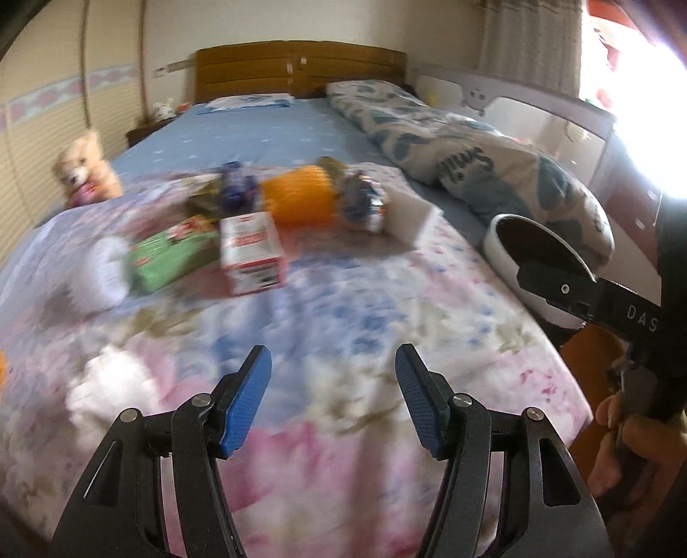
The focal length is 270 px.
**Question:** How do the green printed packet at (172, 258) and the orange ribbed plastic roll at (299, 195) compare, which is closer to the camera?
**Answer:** Going with the green printed packet.

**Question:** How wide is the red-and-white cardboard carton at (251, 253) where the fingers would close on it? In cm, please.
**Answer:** The red-and-white cardboard carton at (251, 253): about 5.2 cm.

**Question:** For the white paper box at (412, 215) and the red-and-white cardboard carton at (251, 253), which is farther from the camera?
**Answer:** the white paper box

